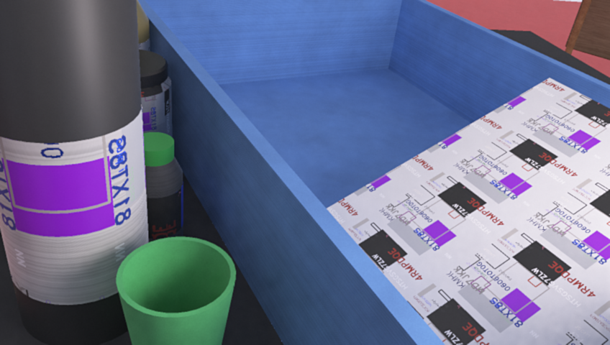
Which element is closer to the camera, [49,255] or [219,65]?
[49,255]

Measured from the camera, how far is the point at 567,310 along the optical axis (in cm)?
35.3

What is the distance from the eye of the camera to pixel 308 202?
32.4 cm

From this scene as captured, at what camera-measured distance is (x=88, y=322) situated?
35.3cm

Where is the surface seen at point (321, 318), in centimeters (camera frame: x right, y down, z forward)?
(1.0, 8.5, 32.2)

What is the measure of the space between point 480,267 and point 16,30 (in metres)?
0.317

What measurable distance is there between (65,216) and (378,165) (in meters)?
0.367

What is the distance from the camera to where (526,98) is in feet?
1.662

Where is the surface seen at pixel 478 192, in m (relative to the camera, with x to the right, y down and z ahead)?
(0.137, 0.016, 0.436)

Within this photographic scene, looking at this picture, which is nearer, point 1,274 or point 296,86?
point 1,274

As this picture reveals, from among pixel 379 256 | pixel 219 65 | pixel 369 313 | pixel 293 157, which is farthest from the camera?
pixel 219 65

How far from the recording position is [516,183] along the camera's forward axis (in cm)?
43.6

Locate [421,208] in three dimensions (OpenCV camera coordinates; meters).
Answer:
(0.092, 0.028, 0.434)

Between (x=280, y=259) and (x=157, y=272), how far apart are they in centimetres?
7.9

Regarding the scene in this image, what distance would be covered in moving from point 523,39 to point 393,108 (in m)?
0.518

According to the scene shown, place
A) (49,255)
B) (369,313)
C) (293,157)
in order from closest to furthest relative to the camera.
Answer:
(369,313) < (49,255) < (293,157)

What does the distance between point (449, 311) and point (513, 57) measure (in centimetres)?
39.2

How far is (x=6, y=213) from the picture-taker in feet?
1.021

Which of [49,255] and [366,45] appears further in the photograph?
[366,45]

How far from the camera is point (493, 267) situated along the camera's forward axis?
1.262 ft

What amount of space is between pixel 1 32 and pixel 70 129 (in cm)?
5.5

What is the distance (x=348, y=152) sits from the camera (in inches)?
24.50

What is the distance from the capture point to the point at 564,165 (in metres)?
0.441
